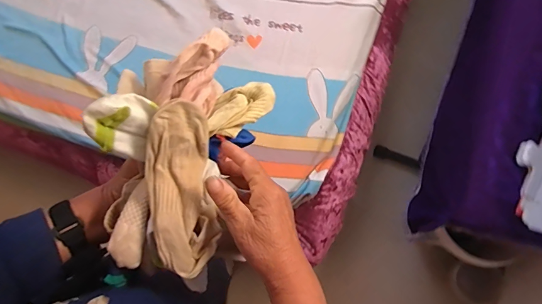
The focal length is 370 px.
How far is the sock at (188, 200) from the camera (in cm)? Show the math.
Edges: (169, 101), (192, 278)
Real size: about 16.4 cm
Size in pixels = sqrt((192 - 169)^2 + (278 - 101)^2) = 178 px
Distance = focal length * real size / size in pixels = 370 * 16.4 / 178 = 34.1 cm
